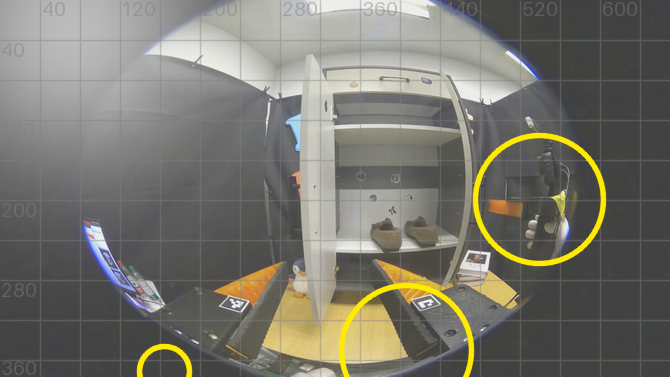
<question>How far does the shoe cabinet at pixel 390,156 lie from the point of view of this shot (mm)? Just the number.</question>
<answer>760</answer>
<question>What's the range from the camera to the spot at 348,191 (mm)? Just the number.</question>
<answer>807</answer>
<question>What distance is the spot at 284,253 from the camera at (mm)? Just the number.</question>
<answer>1251</answer>
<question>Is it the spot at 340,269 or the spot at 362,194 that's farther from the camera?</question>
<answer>spot at 362,194</answer>
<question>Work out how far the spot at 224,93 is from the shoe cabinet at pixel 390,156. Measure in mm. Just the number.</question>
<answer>1041</answer>
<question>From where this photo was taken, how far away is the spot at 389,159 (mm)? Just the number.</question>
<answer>762</answer>
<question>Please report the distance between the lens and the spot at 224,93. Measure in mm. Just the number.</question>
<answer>672</answer>
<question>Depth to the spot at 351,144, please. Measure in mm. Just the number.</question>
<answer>763</answer>
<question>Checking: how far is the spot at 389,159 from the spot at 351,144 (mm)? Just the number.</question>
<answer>200</answer>
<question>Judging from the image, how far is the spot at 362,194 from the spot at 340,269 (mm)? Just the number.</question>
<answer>424</answer>
